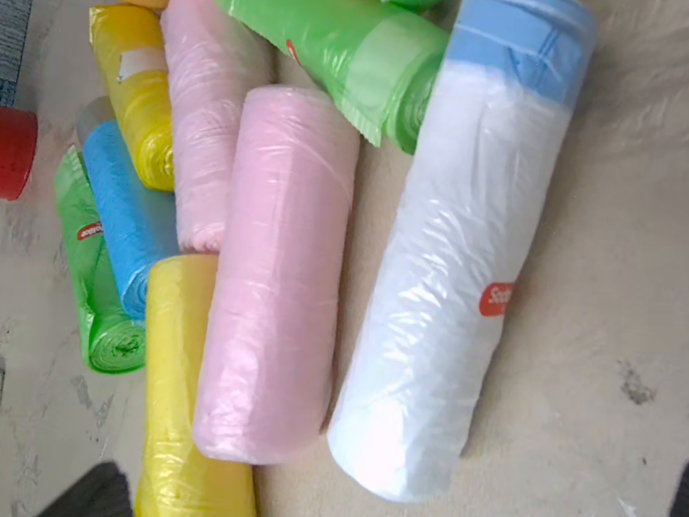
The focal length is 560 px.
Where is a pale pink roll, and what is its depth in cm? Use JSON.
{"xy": [272, 312], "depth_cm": 21.6}
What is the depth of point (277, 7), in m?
0.250
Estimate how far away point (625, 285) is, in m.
0.169
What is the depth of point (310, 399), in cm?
22.3
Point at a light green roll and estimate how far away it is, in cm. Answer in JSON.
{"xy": [111, 336], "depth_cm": 31.2}
